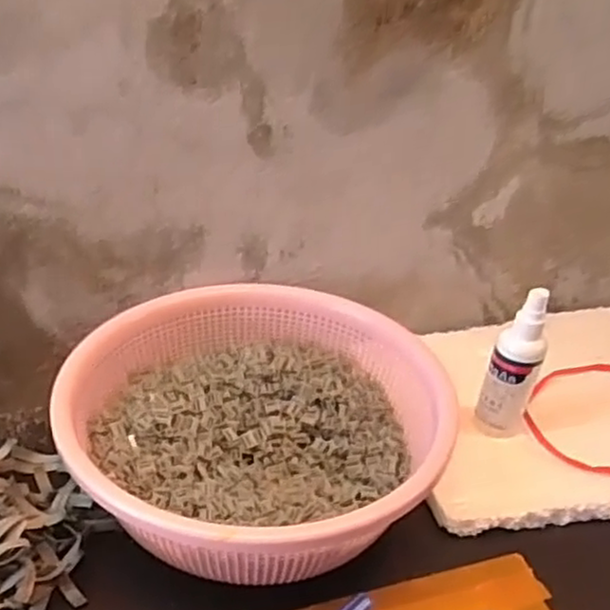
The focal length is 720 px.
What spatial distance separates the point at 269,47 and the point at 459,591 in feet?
1.33

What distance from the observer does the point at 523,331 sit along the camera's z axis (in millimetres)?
553

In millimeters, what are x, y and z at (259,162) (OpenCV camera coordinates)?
(-37, -106, 584)

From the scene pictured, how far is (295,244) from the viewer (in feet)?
2.07

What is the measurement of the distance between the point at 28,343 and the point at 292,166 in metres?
0.26

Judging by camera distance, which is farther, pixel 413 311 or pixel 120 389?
pixel 413 311

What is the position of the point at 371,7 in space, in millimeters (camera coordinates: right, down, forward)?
(44, -203, 553)

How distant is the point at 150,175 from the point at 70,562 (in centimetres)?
28.8

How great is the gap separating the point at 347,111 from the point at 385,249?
0.432 feet

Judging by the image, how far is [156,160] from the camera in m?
0.55

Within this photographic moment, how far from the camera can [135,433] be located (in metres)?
0.51

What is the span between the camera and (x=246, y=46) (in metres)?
0.54

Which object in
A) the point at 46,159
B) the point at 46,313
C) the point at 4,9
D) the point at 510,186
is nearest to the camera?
the point at 4,9

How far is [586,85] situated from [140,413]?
0.44 meters

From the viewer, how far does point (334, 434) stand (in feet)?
1.83

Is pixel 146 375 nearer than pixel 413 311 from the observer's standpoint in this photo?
Yes

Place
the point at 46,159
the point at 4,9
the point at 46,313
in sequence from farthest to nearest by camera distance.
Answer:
the point at 46,313
the point at 46,159
the point at 4,9

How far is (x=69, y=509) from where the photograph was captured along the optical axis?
0.50 m

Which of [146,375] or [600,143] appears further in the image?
[600,143]

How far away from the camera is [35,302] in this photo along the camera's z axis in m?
0.57

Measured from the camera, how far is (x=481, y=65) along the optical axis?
60.2cm

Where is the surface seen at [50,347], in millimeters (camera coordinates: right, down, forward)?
(-214, 37, 593)

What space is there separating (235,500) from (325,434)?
106mm
